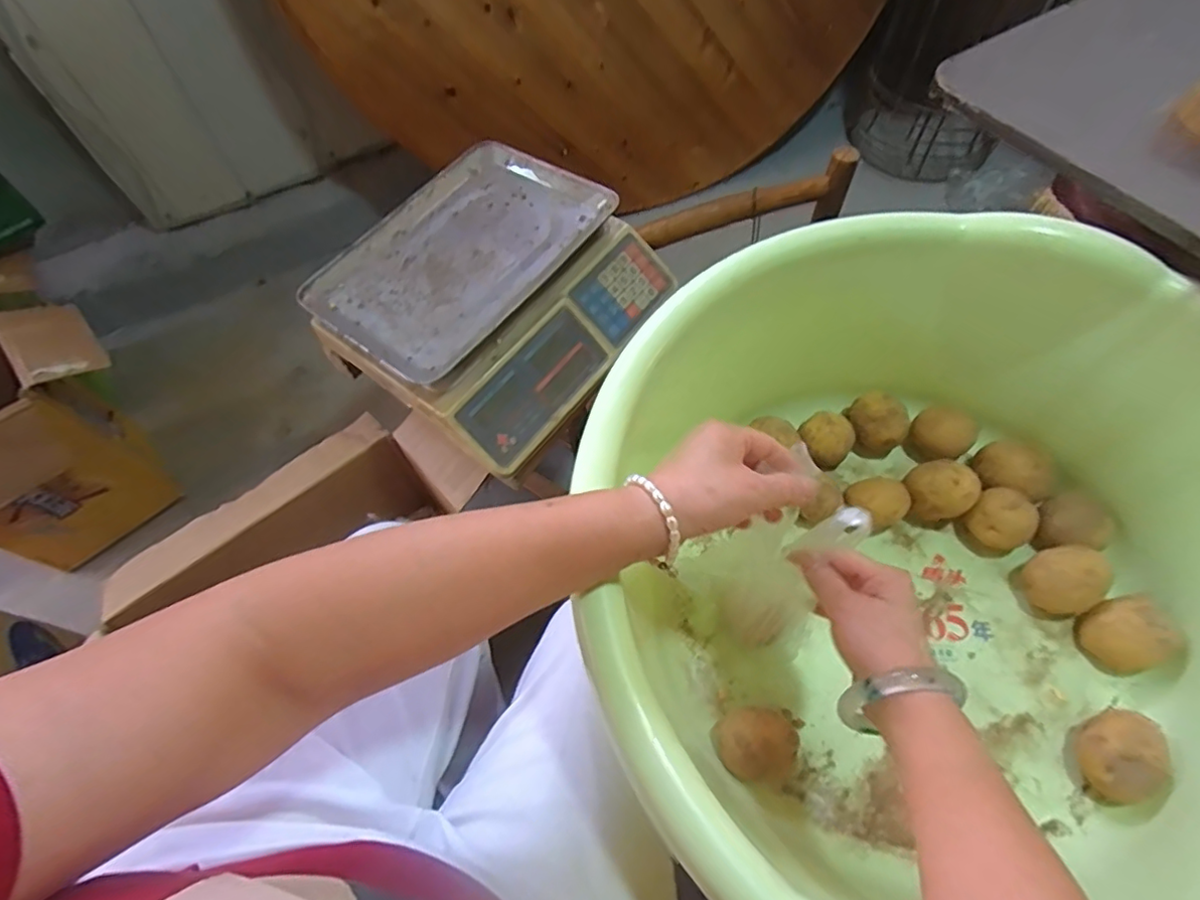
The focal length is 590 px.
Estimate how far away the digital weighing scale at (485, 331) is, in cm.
70.2
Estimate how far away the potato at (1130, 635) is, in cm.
51.5
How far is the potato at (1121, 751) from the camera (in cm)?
47.7
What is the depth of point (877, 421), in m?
0.608
